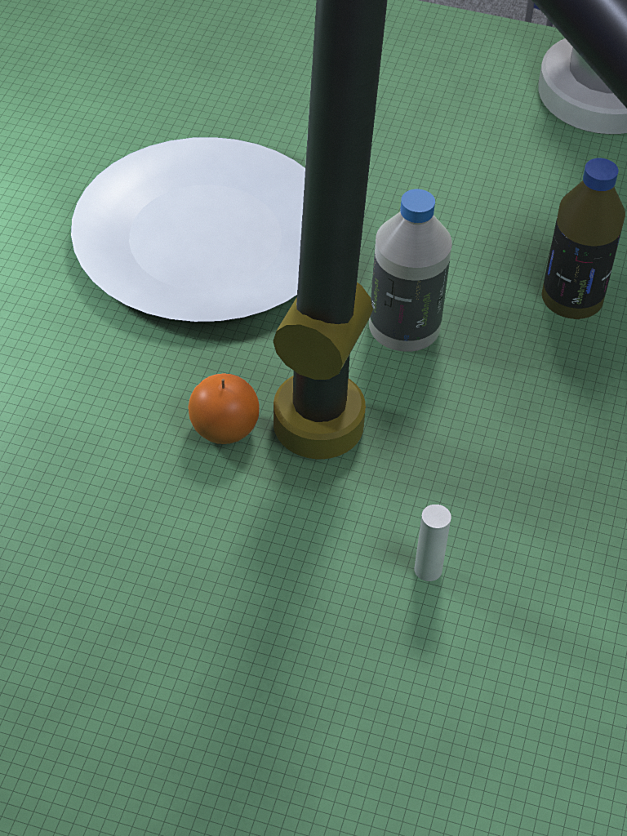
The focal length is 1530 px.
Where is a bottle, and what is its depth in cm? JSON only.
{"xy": [584, 243], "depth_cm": 140.6}
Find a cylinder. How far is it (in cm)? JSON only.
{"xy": [432, 542], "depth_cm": 124.0}
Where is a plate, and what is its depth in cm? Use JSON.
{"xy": [194, 229], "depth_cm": 154.1}
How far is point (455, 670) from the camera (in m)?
1.23
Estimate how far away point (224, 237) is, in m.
1.53
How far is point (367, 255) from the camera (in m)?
1.53
